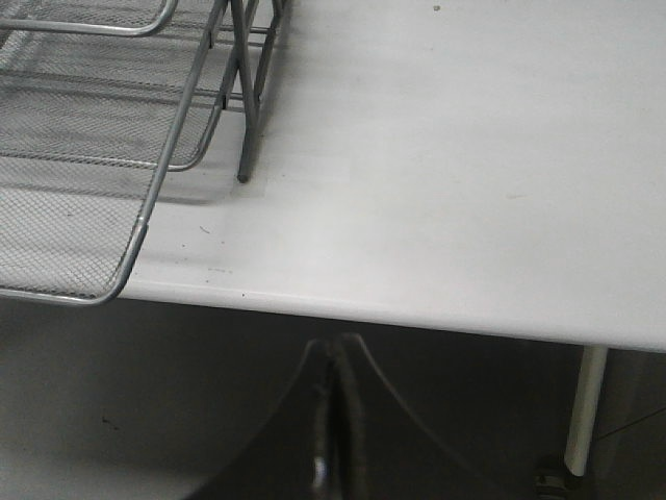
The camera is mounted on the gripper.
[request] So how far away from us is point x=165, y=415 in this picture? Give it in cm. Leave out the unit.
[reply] 103.5
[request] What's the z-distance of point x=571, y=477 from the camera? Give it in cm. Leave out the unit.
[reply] 92.0
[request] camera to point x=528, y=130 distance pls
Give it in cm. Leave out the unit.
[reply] 49.0
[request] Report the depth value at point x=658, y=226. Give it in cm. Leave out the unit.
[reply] 43.4
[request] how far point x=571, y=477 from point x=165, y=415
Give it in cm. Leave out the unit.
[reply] 77.1
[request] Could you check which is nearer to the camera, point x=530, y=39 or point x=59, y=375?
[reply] point x=530, y=39
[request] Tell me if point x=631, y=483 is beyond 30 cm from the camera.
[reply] yes
